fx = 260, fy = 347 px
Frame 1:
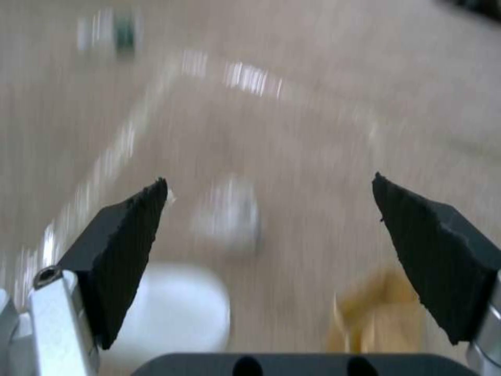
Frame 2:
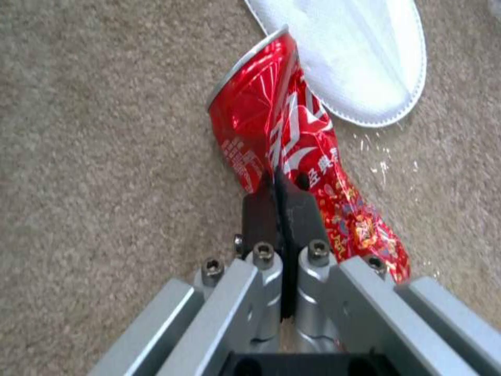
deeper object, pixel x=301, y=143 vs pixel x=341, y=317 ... Pixel x=301, y=143
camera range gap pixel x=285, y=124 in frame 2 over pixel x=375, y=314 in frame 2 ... 75 millimeters
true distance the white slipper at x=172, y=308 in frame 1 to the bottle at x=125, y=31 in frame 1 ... 650 millimeters
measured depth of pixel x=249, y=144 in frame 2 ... 132 millimeters
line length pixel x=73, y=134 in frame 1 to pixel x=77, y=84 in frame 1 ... 144 millimeters
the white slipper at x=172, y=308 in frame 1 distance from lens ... 376 millimeters
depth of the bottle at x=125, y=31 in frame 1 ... 743 millimeters
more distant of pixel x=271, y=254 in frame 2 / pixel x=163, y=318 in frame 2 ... Pixel x=271, y=254 in frame 2
